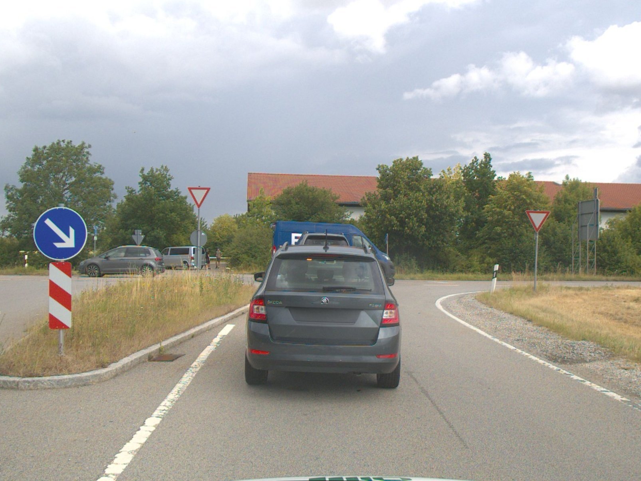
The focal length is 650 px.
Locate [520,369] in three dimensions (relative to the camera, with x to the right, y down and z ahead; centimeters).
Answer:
(253, 156, 818)

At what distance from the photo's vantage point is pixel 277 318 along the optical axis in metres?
6.18

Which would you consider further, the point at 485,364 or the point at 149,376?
the point at 485,364

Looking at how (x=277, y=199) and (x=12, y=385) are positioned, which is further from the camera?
(x=277, y=199)

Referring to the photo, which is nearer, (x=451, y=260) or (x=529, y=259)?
(x=529, y=259)

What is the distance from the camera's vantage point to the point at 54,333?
930cm

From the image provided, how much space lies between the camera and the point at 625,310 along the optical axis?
16.5 meters

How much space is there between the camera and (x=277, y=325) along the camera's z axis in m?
6.13

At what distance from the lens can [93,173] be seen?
44887 mm

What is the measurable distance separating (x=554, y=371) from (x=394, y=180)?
39.5m

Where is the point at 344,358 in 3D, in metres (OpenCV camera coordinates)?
(0.22, 1.05, 6.01)

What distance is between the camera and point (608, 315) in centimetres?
1540

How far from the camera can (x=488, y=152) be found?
5606 cm

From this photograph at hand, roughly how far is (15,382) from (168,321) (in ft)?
12.7

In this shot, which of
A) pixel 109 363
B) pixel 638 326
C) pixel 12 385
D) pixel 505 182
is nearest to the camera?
pixel 12 385

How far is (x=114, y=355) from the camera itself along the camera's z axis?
768 centimetres

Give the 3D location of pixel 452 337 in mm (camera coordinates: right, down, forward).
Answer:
(2243, 1574, 11024)

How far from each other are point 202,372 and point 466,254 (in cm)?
4788

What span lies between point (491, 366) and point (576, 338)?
366 cm

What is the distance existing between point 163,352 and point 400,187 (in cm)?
3922

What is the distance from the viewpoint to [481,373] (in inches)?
311

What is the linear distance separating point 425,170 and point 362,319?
43156 mm

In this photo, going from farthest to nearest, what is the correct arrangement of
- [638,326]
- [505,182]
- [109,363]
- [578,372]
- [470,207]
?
[470,207], [505,182], [638,326], [578,372], [109,363]
